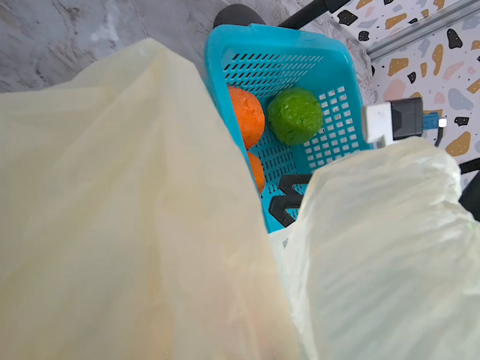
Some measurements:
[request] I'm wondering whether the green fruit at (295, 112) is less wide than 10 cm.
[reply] yes
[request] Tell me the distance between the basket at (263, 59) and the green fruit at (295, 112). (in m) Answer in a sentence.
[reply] From the basket at (263, 59) to the green fruit at (295, 112) it is 0.100 m.
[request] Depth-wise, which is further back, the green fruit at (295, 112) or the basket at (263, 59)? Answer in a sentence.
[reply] Depth comparison of the green fruit at (295, 112) and the basket at (263, 59): the farther is the green fruit.
